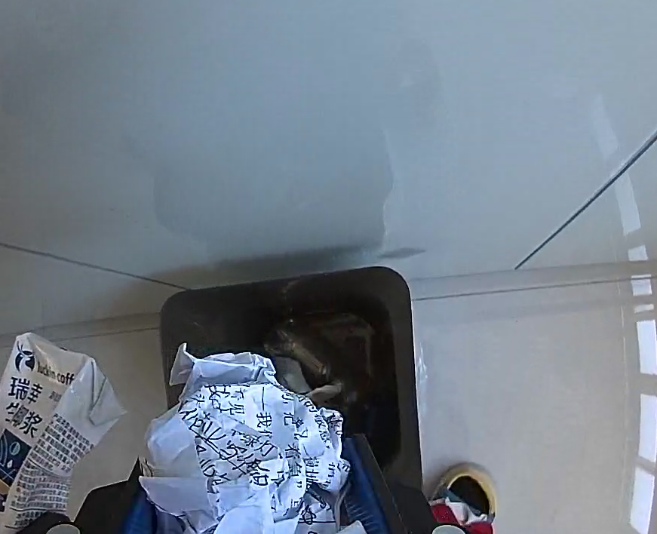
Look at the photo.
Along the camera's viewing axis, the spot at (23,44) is 8.9 centimeters out.
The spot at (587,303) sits 58.8 centimeters from the camera.
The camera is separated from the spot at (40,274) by 33.6 centimeters.
